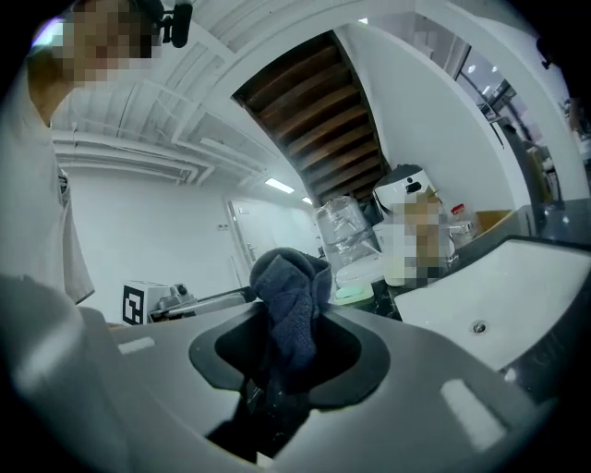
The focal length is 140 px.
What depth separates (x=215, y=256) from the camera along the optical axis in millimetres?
1795

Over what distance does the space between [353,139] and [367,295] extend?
195.8 cm

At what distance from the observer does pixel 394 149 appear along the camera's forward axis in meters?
1.443

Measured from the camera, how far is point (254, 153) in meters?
2.229

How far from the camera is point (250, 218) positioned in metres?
2.675

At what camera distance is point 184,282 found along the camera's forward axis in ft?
4.323

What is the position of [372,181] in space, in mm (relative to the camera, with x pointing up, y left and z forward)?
(879, -1356, 2137)

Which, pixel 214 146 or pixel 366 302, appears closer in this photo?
pixel 366 302

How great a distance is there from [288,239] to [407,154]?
2985 millimetres

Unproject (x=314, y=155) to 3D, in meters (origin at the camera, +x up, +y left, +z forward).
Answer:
(1.083, -0.292, 1.809)

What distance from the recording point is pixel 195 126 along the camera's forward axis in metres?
1.130

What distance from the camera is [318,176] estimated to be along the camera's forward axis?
6.739ft

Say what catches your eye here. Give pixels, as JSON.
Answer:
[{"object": "cloth", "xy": [290, 294]}]

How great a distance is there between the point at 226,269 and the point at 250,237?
768mm

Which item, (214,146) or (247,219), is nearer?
(214,146)

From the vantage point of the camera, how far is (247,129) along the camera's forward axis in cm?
149.7

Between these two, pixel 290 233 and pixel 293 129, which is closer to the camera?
pixel 293 129

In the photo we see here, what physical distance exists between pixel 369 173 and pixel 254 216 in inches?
91.46
